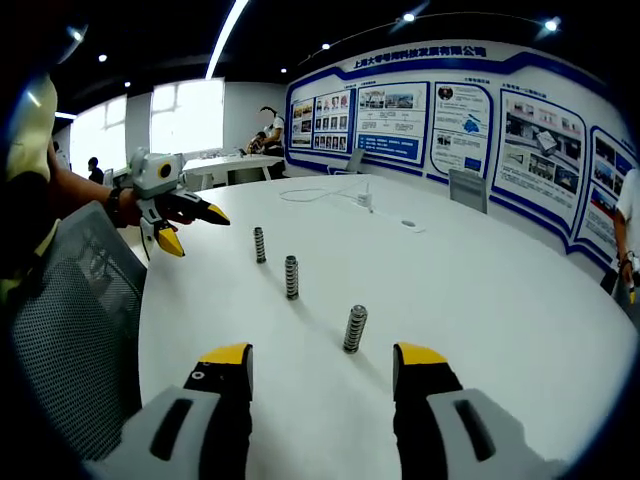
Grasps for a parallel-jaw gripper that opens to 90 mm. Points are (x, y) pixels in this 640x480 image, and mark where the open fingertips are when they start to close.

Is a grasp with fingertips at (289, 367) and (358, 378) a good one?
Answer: No

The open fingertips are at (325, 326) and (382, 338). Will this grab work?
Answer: Yes

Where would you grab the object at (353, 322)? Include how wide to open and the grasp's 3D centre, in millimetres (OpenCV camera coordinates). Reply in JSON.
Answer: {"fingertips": [[335, 321], [374, 342]], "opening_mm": 42, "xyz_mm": [29, 77, 181]}

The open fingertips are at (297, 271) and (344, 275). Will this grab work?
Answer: No

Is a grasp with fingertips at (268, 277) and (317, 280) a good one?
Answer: Yes

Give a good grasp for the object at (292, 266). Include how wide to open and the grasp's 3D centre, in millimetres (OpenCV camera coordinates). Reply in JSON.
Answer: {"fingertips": [[276, 284], [306, 275]], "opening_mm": 40, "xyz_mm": [-39, 38, 254]}

